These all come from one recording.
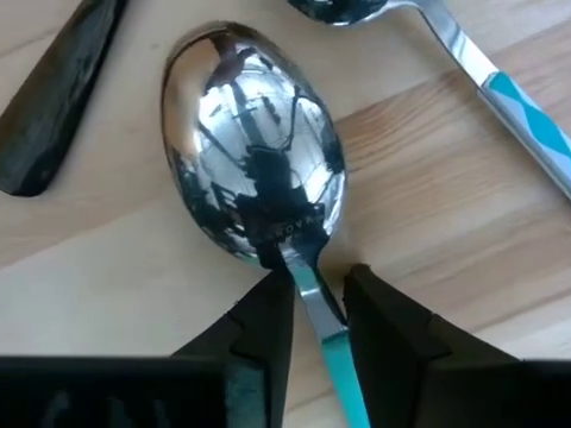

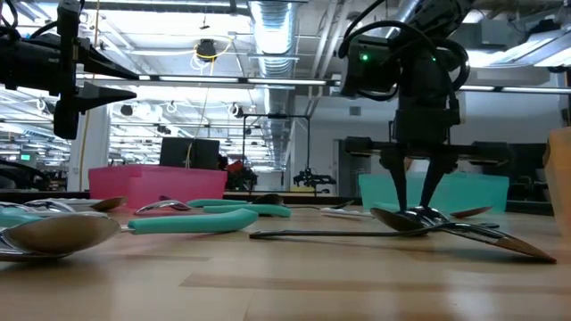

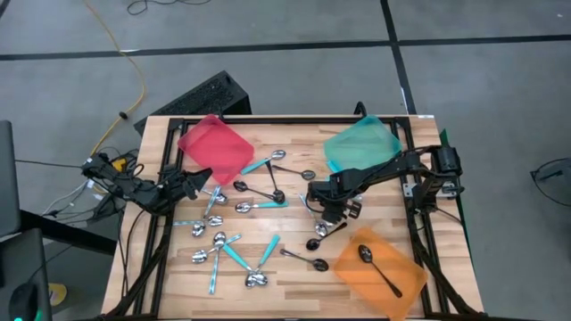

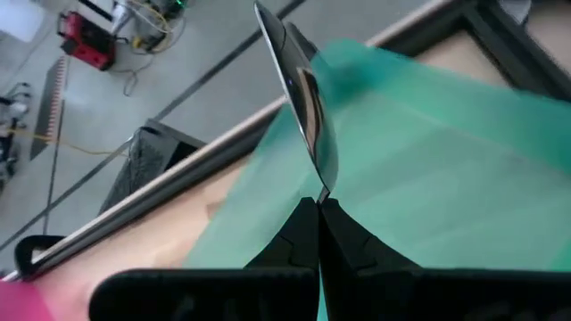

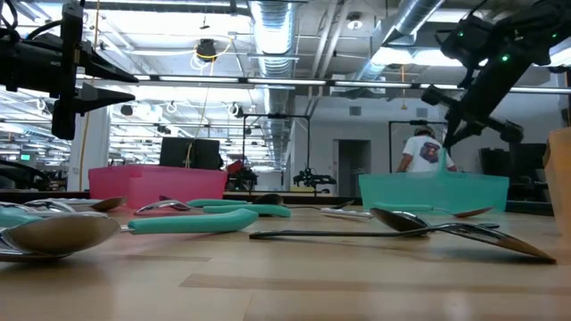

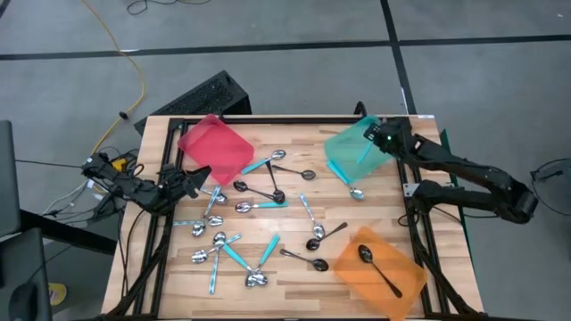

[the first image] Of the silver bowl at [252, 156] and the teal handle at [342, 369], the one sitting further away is the teal handle.
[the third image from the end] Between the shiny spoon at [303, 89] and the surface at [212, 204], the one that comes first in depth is the shiny spoon at [303, 89].
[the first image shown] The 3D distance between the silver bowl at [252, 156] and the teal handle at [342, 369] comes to 6.5 cm.
